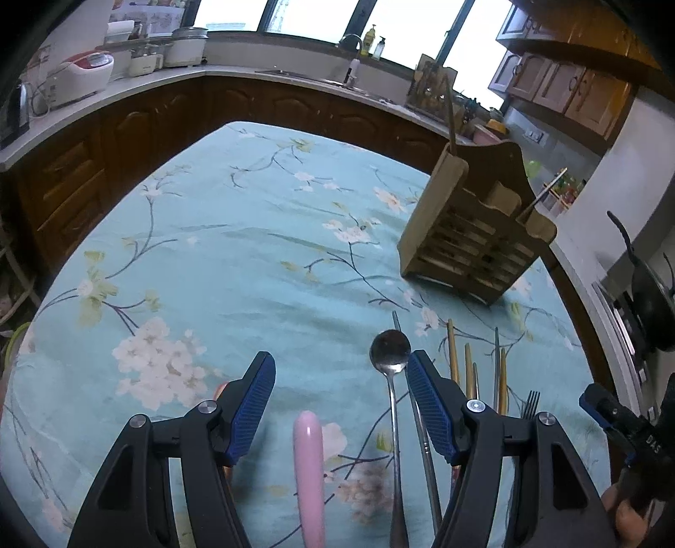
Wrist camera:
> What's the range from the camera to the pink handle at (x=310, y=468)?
roughly 133 millimeters
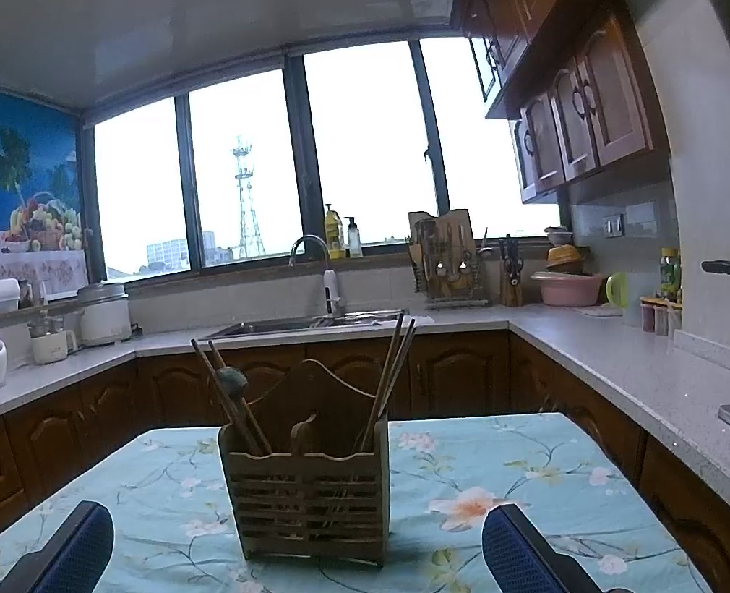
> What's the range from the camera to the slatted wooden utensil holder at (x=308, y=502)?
roughly 360 millimeters
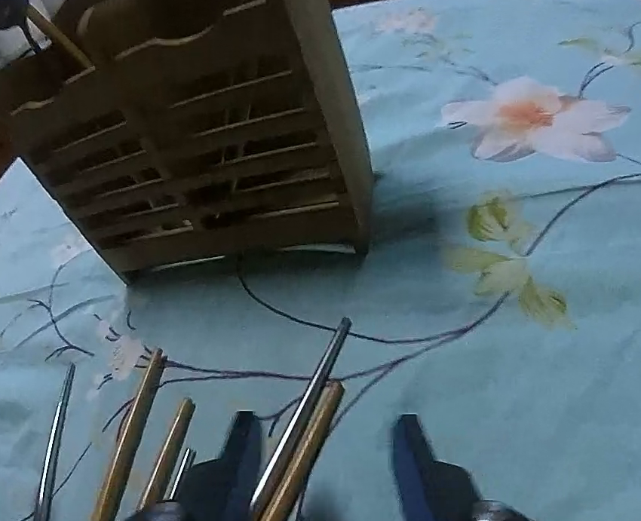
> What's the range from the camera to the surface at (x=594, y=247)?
roughly 167 millimeters
